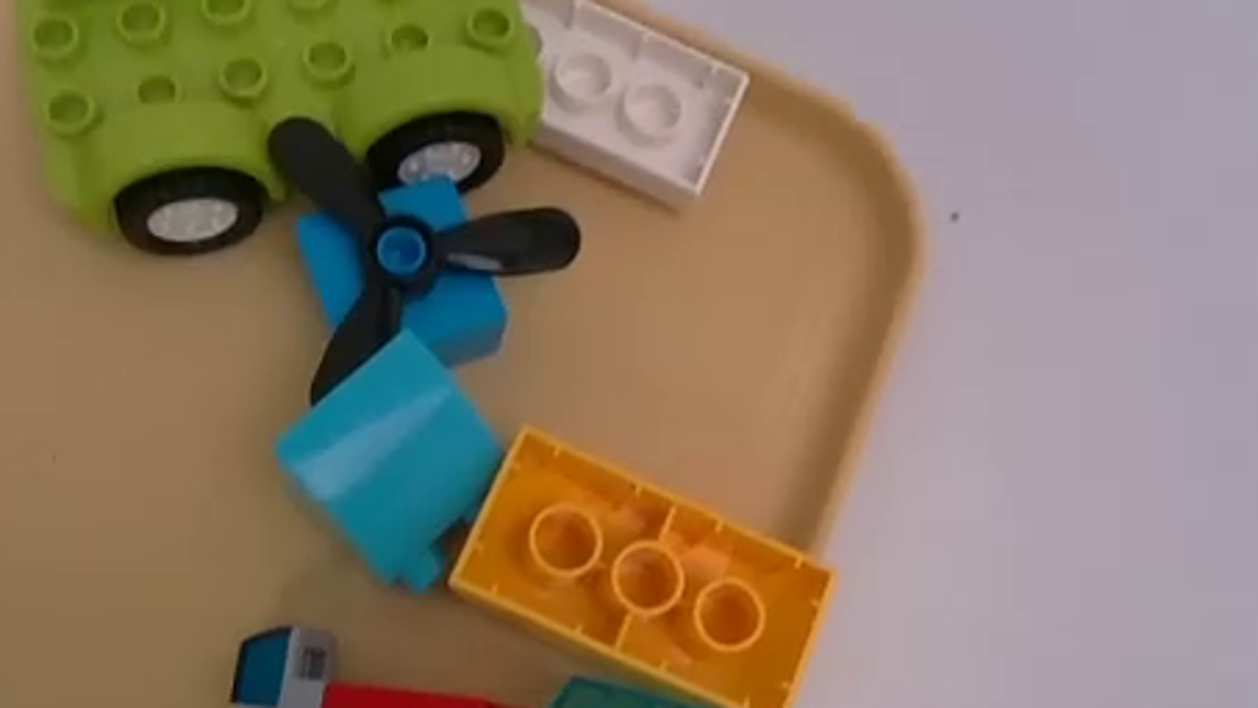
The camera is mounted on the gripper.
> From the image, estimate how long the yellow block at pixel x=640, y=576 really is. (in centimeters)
6.4 centimeters
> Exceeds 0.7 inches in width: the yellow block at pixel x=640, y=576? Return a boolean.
True
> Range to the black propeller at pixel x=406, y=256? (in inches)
7.9 inches
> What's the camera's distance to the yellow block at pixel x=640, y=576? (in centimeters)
19.9 centimeters
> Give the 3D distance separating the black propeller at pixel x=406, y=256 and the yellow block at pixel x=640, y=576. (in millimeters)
73 millimeters
